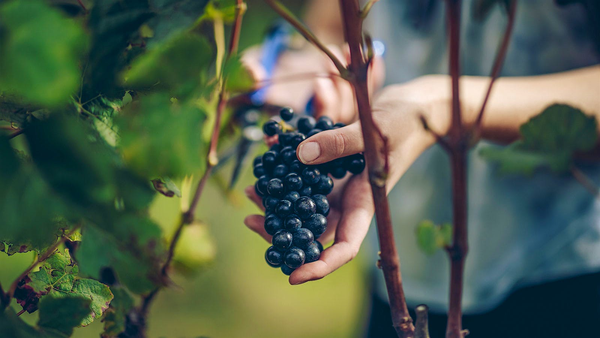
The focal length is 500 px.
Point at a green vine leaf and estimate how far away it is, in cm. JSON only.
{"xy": [69, 284], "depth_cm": 39.1}
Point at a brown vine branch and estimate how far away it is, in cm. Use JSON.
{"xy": [40, 260], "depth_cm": 37.9}
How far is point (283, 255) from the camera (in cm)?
42.0
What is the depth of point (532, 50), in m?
0.749
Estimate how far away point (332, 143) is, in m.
0.414
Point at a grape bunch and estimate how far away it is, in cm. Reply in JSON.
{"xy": [297, 190], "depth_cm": 44.1}
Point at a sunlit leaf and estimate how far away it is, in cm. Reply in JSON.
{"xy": [546, 141], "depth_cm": 50.0}
